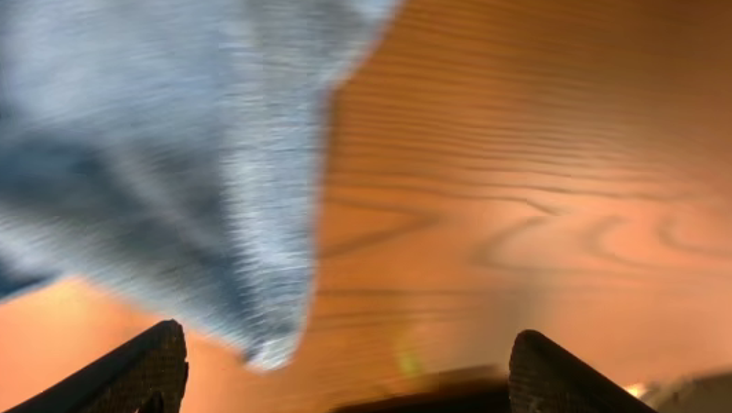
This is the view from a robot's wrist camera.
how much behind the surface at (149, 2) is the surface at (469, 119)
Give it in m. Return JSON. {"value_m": 0.082}
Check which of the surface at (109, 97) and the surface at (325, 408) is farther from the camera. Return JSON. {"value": "surface at (325, 408)"}
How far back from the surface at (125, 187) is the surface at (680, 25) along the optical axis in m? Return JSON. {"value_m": 0.058}
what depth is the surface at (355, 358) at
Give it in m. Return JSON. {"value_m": 0.323}
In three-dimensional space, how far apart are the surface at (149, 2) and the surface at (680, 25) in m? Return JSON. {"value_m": 0.267}
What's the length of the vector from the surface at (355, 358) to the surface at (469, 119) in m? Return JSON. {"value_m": 0.188}
